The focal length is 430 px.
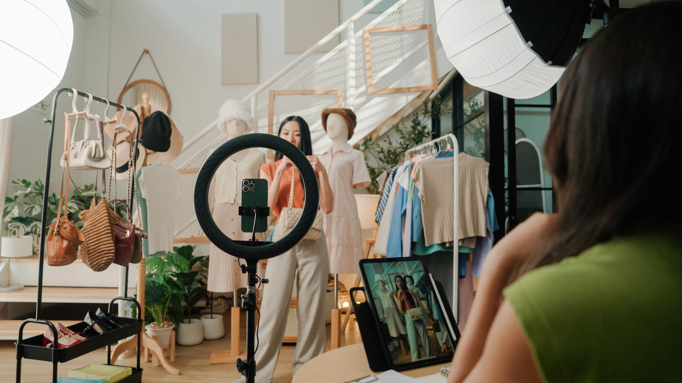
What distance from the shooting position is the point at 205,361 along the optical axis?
10.1 feet

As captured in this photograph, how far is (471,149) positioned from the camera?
458 centimetres

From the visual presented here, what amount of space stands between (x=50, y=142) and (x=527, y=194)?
3099 millimetres

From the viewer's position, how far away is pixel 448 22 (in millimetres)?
1144

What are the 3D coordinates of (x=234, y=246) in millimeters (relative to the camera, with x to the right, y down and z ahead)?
(-170, 88, 686)

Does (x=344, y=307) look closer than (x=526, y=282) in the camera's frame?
No

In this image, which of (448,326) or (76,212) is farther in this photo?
(76,212)

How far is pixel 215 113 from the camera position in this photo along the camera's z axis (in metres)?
5.82

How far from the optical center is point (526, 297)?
31 cm

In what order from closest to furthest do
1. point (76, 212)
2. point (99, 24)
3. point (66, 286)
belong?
point (66, 286) < point (76, 212) < point (99, 24)

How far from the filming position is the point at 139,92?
18.9ft

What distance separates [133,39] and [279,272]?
4.90 meters

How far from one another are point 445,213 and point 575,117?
2283 millimetres

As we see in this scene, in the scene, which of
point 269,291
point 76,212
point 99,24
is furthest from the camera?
point 99,24

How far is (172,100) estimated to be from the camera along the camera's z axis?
229 inches

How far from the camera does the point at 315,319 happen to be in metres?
2.55

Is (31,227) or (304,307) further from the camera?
(31,227)

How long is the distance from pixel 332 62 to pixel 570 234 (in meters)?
4.12

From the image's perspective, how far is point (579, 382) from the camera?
1.06 feet

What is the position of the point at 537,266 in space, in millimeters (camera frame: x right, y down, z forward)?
(176, 67, 384)

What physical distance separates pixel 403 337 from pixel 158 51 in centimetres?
599

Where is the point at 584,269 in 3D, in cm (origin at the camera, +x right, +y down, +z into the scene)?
(18, 6, 32)

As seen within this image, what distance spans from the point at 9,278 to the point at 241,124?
2.51 meters
